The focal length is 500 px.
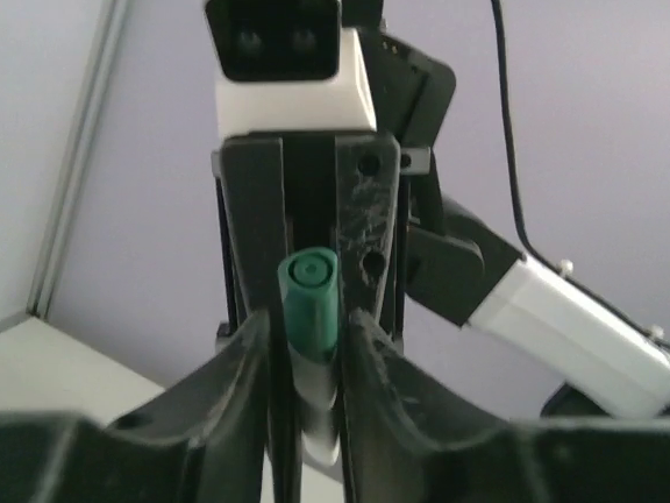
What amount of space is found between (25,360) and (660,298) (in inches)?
34.67

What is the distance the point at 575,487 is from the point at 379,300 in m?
0.13

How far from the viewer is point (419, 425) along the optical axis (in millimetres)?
70

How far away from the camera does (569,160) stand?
66.4 centimetres

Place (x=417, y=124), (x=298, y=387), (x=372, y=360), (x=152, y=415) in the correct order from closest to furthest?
(x=152, y=415) < (x=372, y=360) < (x=298, y=387) < (x=417, y=124)

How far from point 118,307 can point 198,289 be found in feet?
0.53

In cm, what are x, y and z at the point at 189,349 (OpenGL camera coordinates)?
(-25.3, -17.0, -85.1)

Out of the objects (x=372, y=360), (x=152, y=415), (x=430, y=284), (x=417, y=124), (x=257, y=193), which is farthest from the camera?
(x=430, y=284)

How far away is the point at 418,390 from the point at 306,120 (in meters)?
0.11

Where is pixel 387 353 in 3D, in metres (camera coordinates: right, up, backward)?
(0.011, -0.022, -0.109)

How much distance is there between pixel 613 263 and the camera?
684 millimetres

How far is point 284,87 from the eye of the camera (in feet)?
0.56

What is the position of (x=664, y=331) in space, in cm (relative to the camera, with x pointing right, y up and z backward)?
(44.9, -10.9, -69.0)

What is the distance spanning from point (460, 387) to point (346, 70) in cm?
68.9

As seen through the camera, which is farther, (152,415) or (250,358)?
(250,358)

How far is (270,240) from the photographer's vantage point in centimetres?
16.0

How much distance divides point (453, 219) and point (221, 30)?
0.17m

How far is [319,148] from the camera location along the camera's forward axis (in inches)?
6.34

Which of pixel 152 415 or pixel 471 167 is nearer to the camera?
pixel 152 415

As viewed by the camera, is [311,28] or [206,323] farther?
[206,323]

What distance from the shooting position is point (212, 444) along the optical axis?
5.8 cm

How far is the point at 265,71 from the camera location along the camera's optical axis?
172 mm

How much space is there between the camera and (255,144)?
159 millimetres
